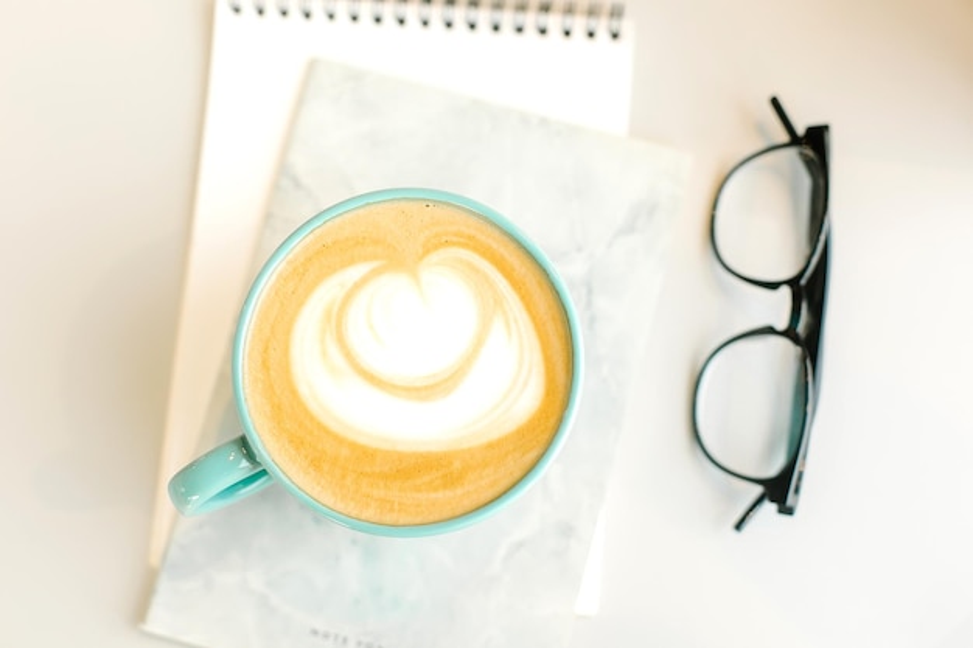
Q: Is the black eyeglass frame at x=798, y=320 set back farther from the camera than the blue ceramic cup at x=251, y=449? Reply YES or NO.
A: YES
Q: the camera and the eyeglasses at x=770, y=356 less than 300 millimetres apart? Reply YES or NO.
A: NO
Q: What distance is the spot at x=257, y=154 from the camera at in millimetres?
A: 516
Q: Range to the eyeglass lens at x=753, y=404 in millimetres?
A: 515
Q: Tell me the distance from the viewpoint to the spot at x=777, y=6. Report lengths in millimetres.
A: 527
